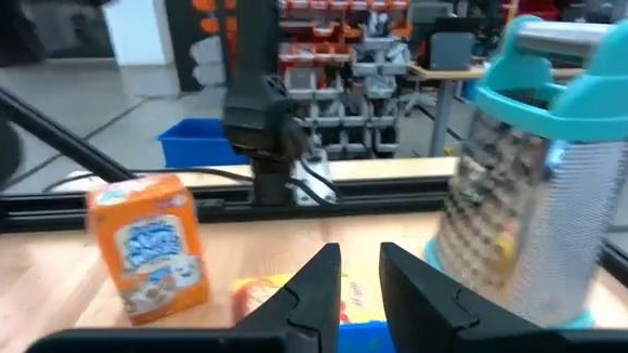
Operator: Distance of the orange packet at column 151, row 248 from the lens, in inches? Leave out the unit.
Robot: 11.5
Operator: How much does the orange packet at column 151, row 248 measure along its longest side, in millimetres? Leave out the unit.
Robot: 127
